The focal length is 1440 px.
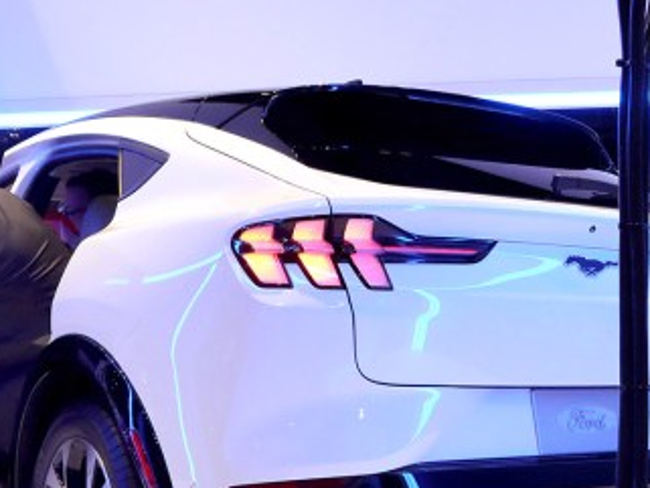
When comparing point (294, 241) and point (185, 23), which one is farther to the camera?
point (185, 23)

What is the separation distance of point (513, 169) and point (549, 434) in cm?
65

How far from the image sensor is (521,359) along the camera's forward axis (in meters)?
3.10

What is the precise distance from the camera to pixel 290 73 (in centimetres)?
862

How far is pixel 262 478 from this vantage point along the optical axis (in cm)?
289

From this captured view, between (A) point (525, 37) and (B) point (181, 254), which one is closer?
(B) point (181, 254)

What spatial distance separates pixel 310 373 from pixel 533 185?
794mm

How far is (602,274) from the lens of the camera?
3.24m

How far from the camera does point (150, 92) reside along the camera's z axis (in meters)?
8.98

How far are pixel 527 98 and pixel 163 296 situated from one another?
5.65 metres

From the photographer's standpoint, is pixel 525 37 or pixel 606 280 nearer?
pixel 606 280

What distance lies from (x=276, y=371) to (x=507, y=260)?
1.90 feet

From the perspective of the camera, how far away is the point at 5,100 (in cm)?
933

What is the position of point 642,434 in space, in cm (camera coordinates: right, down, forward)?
(34, 20, 151)

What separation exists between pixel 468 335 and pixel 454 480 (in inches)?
12.2

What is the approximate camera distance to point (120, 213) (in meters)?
3.51

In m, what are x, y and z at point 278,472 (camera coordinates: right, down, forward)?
(-0.09, 0.46, 2.90)

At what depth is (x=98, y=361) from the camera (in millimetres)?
3336

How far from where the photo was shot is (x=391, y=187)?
10.2 ft

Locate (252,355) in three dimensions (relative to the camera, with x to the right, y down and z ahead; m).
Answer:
(-0.14, 0.22, 2.90)

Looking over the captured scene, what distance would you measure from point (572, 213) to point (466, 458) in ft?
2.05
